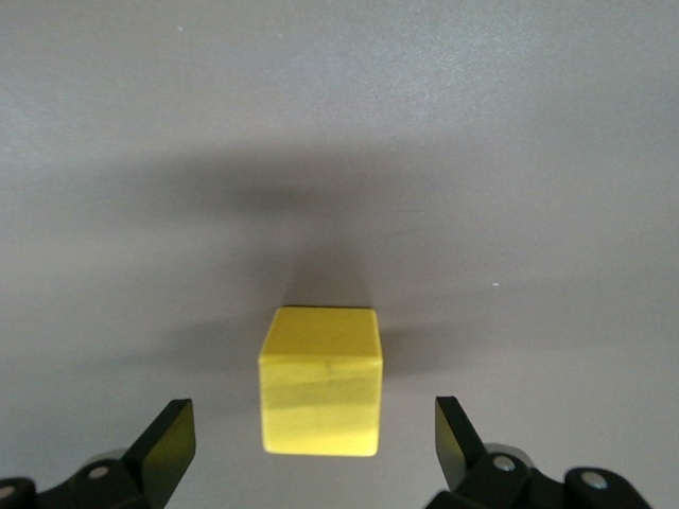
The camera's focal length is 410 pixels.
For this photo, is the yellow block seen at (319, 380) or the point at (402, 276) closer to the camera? yellow block seen at (319, 380)
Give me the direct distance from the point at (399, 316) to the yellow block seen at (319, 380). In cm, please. 6.1
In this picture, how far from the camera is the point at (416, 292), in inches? 8.1
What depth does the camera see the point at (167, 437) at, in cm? 12.6
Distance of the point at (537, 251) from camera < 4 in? no
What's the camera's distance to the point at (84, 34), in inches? 6.8
